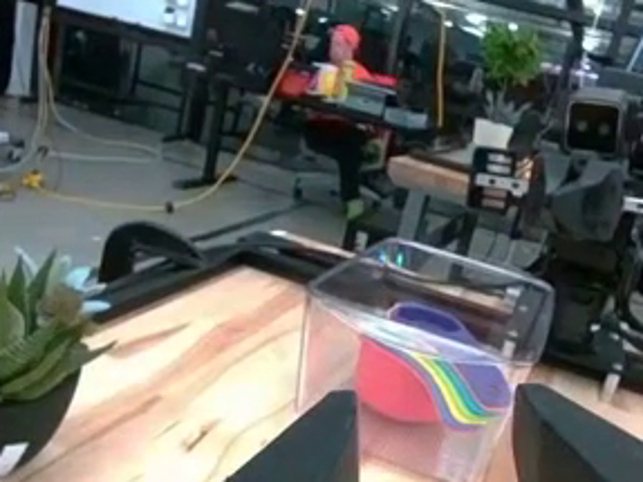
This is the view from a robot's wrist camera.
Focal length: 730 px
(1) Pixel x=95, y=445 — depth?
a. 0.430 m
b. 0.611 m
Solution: a. 0.430 m
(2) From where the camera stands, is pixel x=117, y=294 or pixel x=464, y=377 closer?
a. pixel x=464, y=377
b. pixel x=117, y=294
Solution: a. pixel x=464, y=377
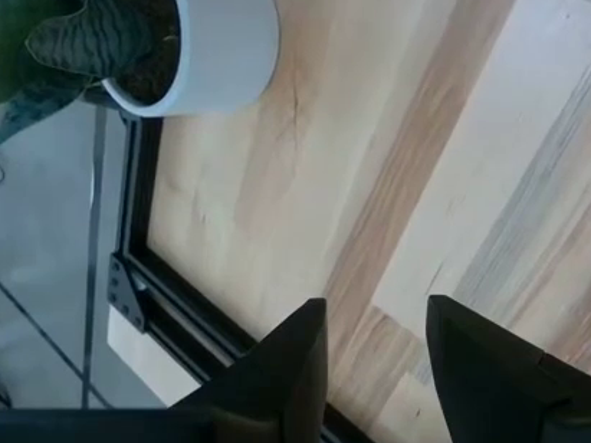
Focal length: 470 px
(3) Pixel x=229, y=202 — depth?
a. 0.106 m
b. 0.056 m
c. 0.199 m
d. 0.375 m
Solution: d. 0.375 m
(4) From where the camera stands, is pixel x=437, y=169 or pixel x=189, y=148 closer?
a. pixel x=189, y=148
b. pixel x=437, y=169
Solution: b. pixel x=437, y=169
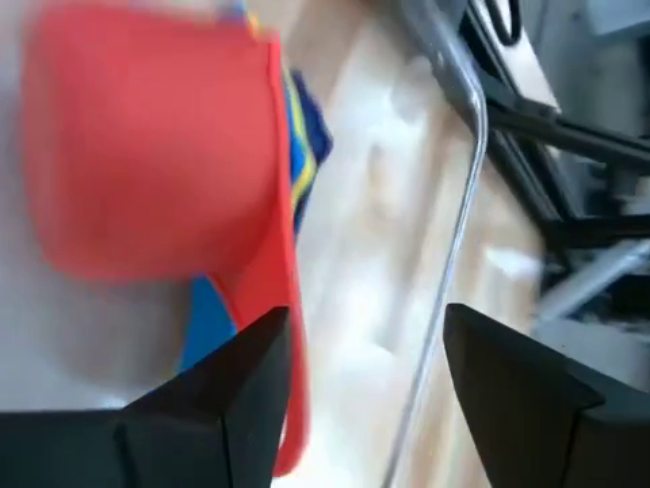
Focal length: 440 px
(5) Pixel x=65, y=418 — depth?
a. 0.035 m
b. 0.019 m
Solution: a. 0.035 m
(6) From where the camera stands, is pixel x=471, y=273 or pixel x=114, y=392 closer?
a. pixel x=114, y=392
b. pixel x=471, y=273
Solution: a. pixel x=114, y=392
